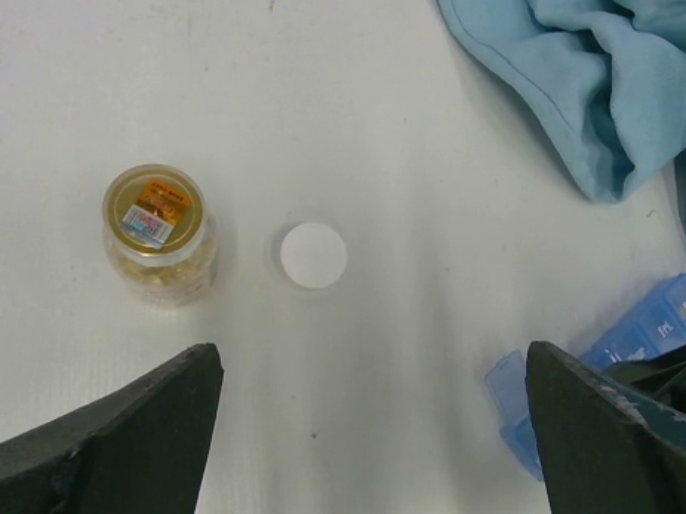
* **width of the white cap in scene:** 40 mm.
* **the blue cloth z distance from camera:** 373 mm.
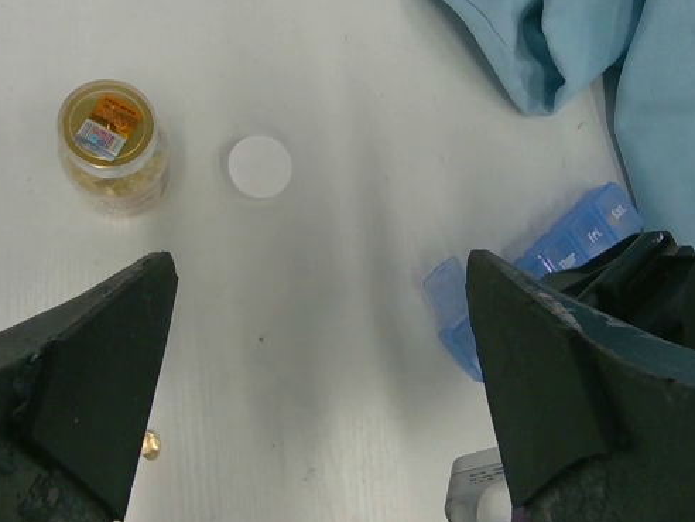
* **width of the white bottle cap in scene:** 40 mm.
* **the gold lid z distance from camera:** 226 mm.
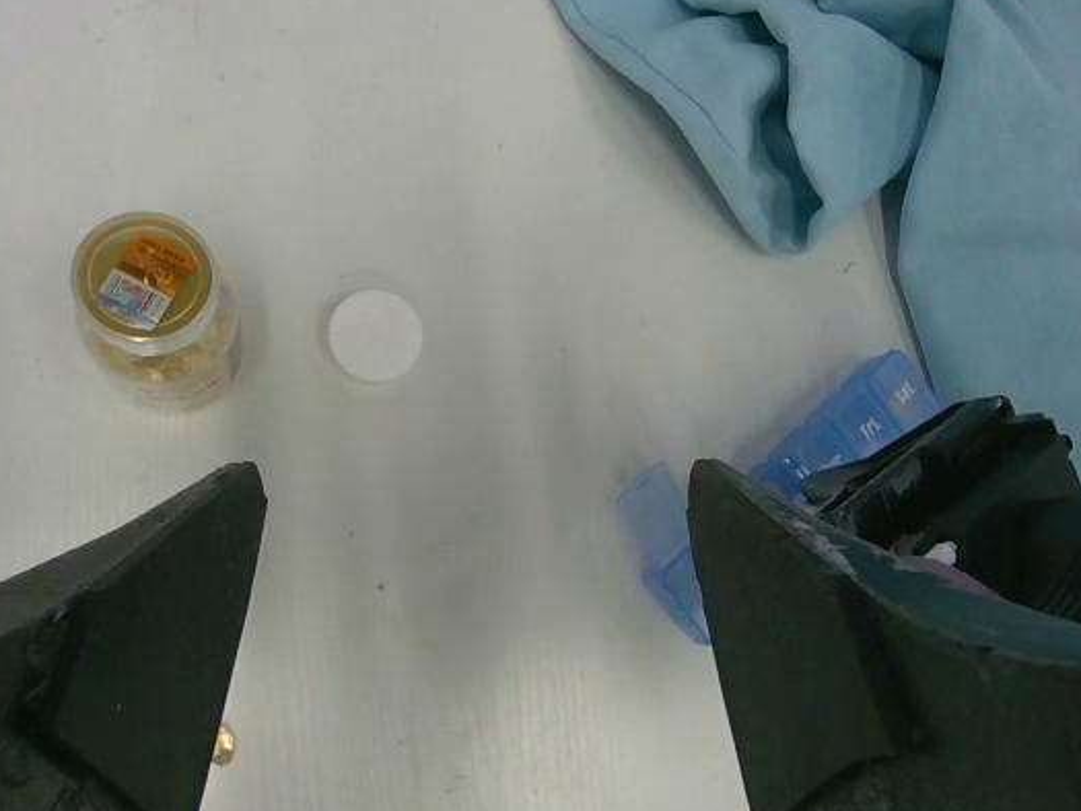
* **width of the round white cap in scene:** 40 mm.
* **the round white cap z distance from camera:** 336 mm.
